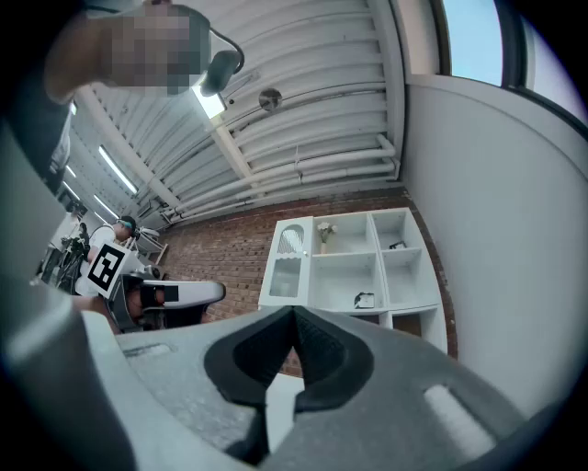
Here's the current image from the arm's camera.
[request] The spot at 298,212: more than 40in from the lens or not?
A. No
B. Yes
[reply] B
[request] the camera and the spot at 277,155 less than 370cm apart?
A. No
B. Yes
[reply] B
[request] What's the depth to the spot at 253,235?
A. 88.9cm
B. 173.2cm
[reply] B
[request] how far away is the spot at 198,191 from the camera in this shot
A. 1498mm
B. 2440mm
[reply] B
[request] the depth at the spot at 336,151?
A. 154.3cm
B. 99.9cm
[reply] A
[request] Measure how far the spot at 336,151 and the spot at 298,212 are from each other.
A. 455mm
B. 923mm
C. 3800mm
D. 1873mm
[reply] B
